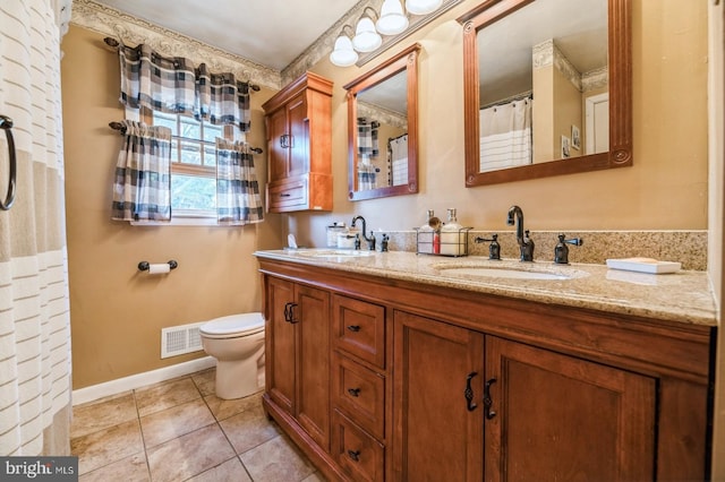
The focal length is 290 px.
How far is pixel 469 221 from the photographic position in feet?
4.47

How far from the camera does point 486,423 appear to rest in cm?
68

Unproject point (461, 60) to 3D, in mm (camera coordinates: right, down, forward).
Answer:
(470, -857, 1377)

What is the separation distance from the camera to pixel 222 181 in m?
2.31

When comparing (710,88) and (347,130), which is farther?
(347,130)

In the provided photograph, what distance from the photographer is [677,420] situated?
445mm

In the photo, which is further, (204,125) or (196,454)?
(204,125)

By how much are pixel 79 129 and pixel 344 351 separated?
219 centimetres

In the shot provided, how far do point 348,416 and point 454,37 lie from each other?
5.70 feet

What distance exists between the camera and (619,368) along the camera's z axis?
19.7 inches

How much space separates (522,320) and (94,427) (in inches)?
88.0

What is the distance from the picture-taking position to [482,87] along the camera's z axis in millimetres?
1304

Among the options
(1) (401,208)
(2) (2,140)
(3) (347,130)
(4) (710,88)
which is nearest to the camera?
(2) (2,140)

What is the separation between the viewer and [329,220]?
2227 millimetres

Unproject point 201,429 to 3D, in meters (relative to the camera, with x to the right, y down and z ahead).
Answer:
(-0.87, 1.01, 1.56)

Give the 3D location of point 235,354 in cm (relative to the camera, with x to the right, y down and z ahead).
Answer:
(-79, 71, 181)

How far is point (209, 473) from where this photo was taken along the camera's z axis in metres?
1.27

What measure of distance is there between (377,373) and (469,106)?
1.21m

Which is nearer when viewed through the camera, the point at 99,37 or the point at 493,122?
the point at 493,122

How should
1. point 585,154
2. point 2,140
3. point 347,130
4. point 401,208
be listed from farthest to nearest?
point 347,130 > point 401,208 > point 585,154 > point 2,140

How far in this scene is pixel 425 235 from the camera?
55.9 inches

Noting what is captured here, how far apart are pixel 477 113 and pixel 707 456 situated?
127cm

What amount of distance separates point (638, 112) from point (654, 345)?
851mm
